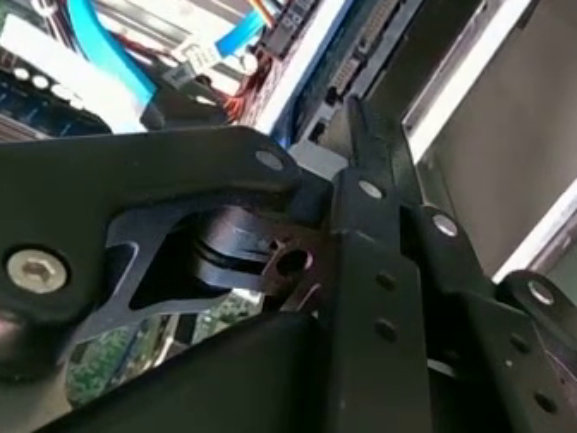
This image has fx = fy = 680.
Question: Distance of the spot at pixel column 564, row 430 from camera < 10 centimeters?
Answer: Yes

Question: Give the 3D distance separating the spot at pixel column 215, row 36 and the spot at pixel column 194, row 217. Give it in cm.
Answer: 24.1 centimeters or so.

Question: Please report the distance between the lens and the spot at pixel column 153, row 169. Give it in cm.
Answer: It's roughly 9.7 centimeters from the lens.

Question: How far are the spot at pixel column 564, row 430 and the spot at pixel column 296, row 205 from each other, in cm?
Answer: It's about 5.5 centimeters.

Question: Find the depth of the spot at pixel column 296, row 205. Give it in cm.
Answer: The spot at pixel column 296, row 205 sits about 11.7 centimeters away.

